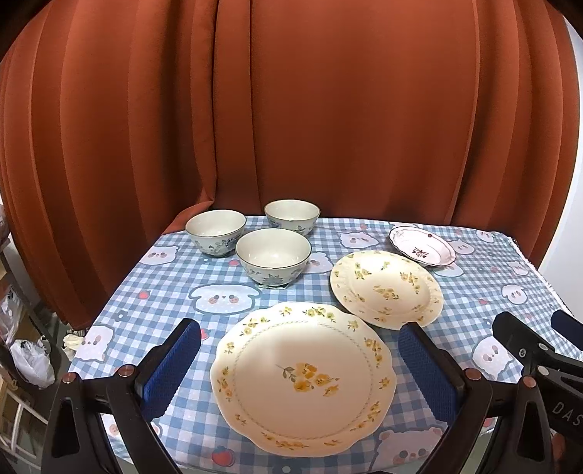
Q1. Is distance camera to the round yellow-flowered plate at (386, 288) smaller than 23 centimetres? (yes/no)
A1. no

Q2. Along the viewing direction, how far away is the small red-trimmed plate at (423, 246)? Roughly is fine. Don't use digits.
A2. fifty-five centimetres

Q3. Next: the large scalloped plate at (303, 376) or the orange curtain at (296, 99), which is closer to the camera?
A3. the large scalloped plate

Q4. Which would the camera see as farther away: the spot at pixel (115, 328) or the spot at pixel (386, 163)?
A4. the spot at pixel (386, 163)

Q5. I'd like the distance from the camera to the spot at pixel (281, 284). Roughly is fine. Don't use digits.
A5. thirty-eight centimetres

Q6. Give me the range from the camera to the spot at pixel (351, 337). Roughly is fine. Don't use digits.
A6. thirty centimetres

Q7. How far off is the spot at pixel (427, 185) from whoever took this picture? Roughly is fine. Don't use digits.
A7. sixty centimetres

